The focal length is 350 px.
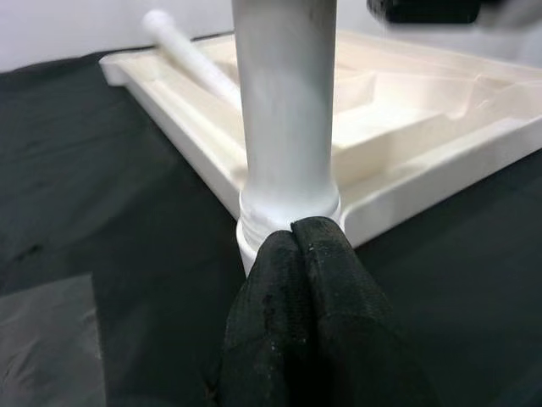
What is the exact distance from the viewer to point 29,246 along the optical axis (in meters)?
0.228

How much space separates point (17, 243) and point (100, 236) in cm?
5.5

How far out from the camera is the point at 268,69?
3.77 inches

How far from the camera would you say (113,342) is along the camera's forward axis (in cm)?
17.3

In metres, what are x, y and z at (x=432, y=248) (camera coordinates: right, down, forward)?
(0.097, 0.025, 0.204)

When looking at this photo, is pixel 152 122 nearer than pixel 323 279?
No

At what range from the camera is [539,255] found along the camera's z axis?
0.198 meters

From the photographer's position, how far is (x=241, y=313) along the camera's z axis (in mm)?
64

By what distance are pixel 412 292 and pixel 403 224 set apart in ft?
0.160

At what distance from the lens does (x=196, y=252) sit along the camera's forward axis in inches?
8.39

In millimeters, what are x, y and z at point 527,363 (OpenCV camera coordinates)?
(115, 70, 153)

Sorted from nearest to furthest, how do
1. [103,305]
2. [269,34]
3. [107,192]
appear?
1. [269,34]
2. [103,305]
3. [107,192]

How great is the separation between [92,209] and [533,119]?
320 millimetres

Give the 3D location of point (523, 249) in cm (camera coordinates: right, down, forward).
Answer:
(15.1, 2.5, 20.2)

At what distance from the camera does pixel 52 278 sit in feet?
0.675

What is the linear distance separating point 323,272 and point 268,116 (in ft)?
0.182

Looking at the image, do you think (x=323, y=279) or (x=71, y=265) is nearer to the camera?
(x=323, y=279)

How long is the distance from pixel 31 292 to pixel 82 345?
2.11 inches

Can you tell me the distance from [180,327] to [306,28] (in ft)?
0.492

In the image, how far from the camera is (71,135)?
0.352 metres

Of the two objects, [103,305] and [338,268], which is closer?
[338,268]

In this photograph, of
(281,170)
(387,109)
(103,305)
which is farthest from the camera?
(387,109)

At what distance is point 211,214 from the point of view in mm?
237
